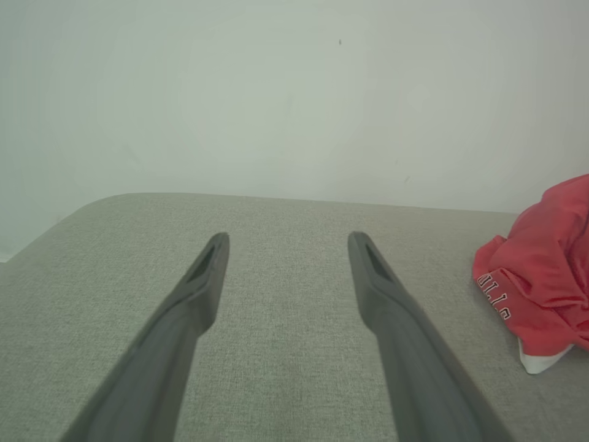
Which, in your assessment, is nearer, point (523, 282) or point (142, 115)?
point (523, 282)

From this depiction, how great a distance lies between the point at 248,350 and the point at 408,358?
0.18 meters

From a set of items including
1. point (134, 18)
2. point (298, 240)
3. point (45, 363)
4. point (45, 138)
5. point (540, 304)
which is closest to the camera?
point (45, 363)

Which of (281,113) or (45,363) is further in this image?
(281,113)

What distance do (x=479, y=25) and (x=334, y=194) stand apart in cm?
40.1

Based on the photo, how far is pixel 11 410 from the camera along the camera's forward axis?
167 millimetres

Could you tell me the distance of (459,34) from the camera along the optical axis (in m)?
0.54

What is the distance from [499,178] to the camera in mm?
659

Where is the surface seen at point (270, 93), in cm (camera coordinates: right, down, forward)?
(-4.5, -24.1, 56.8)

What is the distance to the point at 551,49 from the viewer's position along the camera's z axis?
55.7 centimetres

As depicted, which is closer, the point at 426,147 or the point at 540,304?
the point at 540,304

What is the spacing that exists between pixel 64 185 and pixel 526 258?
79.5cm

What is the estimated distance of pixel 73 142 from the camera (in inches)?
22.97

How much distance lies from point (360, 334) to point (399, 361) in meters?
0.18

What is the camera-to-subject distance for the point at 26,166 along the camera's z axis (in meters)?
0.60

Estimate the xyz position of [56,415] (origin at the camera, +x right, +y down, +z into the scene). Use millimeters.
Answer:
(-149, 122, 168)

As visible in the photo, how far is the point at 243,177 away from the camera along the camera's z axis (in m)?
0.63

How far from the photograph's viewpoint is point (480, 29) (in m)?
0.54

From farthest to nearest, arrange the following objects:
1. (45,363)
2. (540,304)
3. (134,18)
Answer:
(134,18)
(540,304)
(45,363)

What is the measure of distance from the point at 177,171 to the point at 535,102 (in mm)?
740

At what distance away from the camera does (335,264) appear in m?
0.31

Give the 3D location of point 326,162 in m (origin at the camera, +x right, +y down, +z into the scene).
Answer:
(0.067, -0.122, 0.627)

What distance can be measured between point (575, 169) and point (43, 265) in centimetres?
97.3
